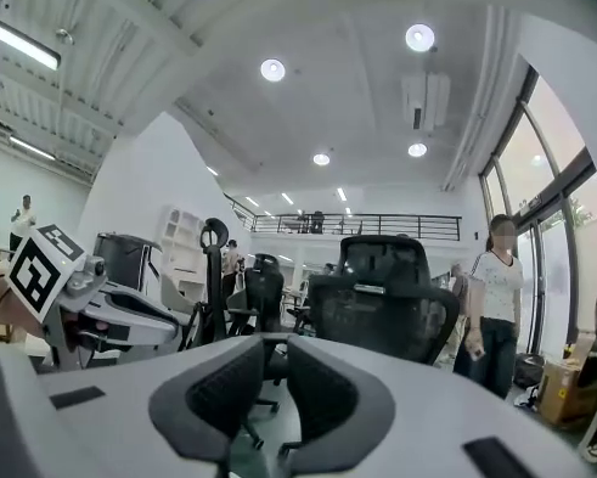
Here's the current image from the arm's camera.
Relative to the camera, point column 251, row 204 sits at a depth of 6.59 m.
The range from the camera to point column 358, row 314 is 0.58 m.
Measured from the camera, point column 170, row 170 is 2.79 m away.
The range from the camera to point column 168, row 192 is 2.78 m.
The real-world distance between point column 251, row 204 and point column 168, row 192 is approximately 3.88 m.
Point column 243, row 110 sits 4.22 m from the camera.
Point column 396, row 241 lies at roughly 0.52 m from the camera.
